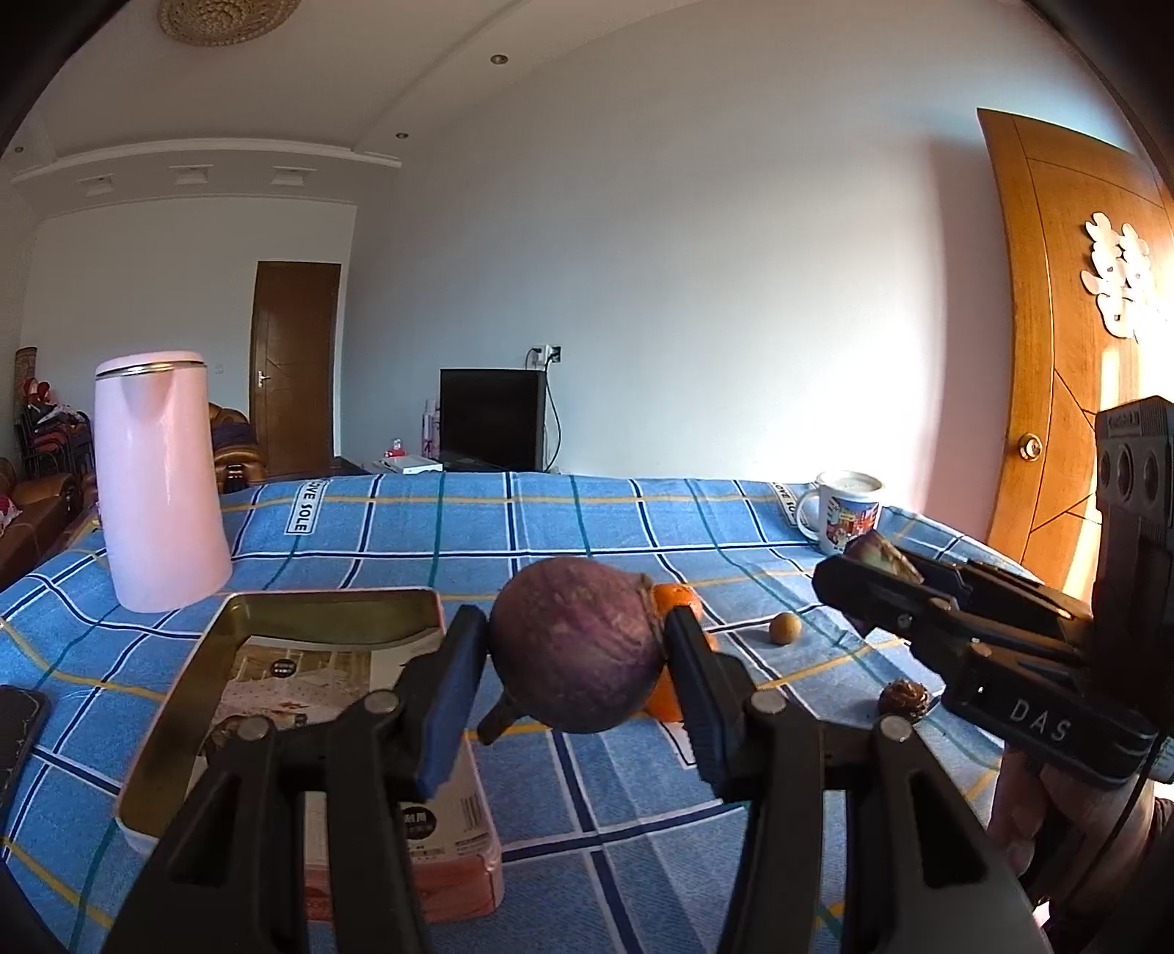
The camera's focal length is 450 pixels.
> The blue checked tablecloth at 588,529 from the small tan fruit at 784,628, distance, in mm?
243mm
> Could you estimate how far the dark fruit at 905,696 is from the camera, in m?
0.208m
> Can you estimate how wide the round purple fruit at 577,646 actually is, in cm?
4.3cm
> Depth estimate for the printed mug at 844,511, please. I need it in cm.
47.6cm
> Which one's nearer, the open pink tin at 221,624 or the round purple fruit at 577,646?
the round purple fruit
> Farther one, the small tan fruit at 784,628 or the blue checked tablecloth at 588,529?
the blue checked tablecloth
